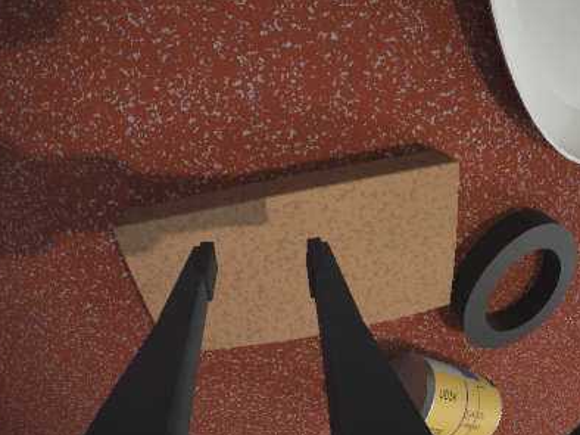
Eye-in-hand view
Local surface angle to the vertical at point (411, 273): 90°
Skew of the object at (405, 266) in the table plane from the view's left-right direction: 10°
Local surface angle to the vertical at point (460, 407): 42°
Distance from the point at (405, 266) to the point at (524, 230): 0.092 meters
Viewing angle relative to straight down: 25°
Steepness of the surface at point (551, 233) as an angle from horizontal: 0°
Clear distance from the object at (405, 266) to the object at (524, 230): 0.016 meters
